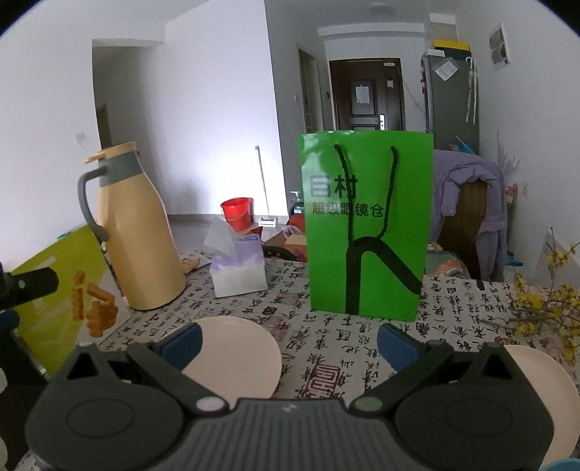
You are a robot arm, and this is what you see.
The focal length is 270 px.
Which object, the surface at (161, 153) or the counter located at (326, 326), has more distance to the camera?
The surface at (161, 153)
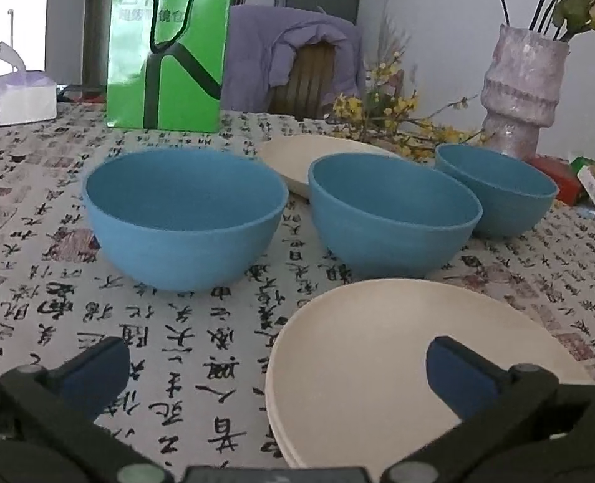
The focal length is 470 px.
Which object, the surface at (68, 7) or the green paper bag located at (172, 38), has more distance to the camera?
The surface at (68, 7)
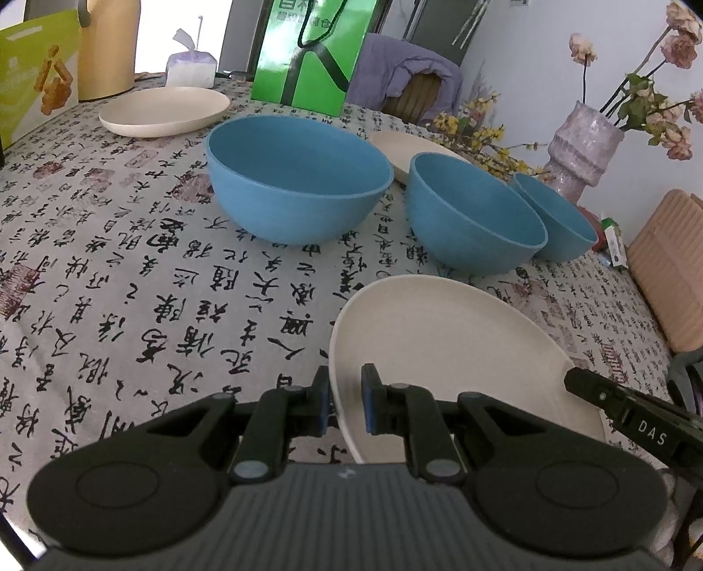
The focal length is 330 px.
Which object, the surface at (289, 393) or the bowls located at (469, 204), has more distance to the camera?
The bowls located at (469, 204)
